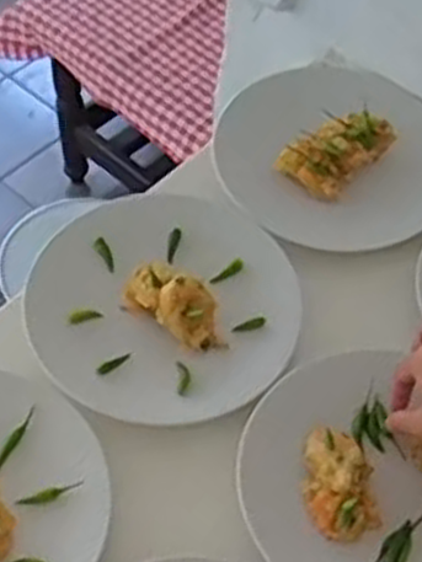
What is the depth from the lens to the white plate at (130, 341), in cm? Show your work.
Opposite edges: (21, 309), (302, 309)
Real size across the view ≈ 20.9 cm
Size in the image = 302 − 21 = 281 px
Focal length ≈ 970 px
Depth = focal length × real size ÷ size in the image = 970 × 20.9 ÷ 281 = 72.1 cm
